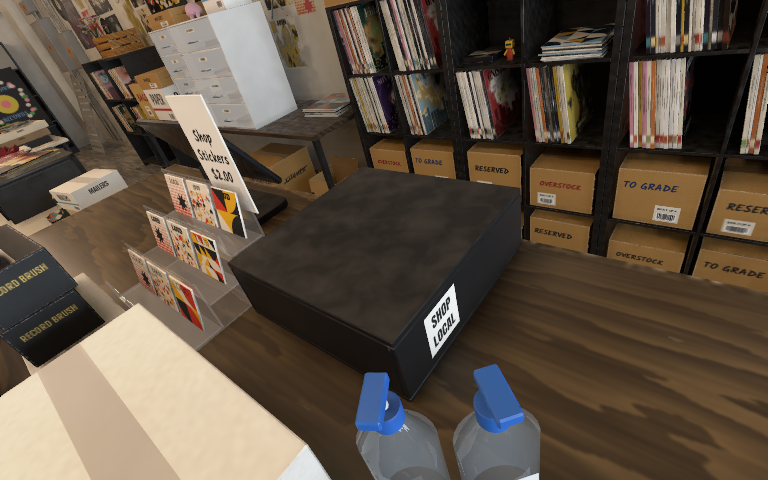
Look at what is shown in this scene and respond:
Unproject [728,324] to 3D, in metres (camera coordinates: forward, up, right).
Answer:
(0.458, -0.102, 0.415)

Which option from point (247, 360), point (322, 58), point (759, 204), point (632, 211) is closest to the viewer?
point (247, 360)

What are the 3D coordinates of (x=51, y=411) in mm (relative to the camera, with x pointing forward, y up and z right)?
(370, -167, -324)

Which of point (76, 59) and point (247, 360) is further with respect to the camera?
point (76, 59)

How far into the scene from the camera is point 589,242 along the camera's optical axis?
183.2 cm

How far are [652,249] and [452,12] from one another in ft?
4.374

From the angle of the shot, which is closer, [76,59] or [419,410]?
[419,410]

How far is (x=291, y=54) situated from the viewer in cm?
284.9

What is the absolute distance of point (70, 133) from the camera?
287.57 inches

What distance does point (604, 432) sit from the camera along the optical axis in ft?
1.289

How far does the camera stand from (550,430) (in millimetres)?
406

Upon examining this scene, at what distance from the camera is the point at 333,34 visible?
201.6 centimetres

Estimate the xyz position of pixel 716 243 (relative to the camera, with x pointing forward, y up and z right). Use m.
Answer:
(1.525, -0.014, 1.335)

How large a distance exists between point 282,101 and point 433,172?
4.270 feet

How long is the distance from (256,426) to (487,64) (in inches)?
67.12

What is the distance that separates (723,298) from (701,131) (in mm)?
1325

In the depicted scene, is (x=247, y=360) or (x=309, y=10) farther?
(x=309, y=10)

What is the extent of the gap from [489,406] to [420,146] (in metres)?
2.014

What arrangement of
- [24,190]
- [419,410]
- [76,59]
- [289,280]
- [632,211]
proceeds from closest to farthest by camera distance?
[419,410] → [289,280] → [632,211] → [24,190] → [76,59]

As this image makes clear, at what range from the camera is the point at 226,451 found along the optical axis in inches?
11.62

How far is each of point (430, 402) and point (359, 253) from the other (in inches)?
8.57

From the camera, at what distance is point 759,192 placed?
51.50 inches

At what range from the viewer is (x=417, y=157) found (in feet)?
7.121
